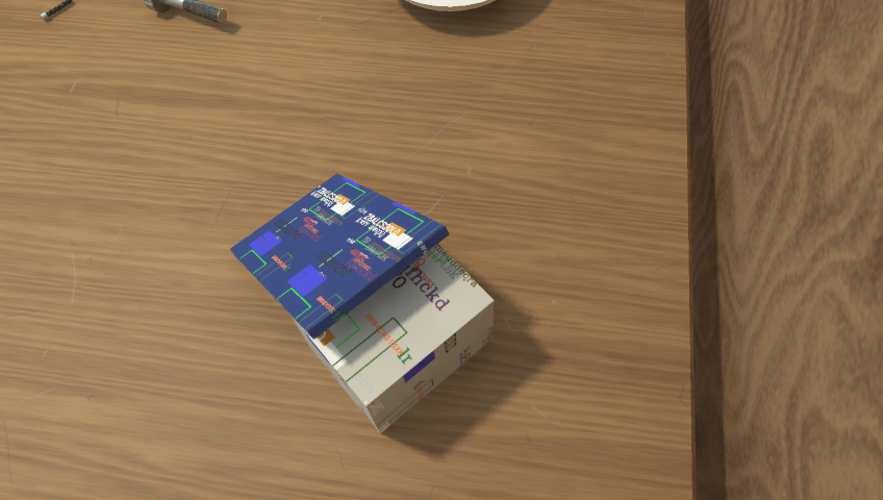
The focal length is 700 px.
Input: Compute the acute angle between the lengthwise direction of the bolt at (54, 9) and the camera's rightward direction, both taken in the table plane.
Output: Around 45°.
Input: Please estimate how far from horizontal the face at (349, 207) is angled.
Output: Around 35°.
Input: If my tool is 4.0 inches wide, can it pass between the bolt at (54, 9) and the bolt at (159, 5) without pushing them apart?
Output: No.
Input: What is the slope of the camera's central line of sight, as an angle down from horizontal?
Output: Around 62°.
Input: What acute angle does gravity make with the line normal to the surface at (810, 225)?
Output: Around 90°.
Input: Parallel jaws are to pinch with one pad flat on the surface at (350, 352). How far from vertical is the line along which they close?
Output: Around 0°.
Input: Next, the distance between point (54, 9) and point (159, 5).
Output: Around 2.5 inches.
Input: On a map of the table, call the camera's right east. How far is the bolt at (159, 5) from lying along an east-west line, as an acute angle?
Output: Around 26°.
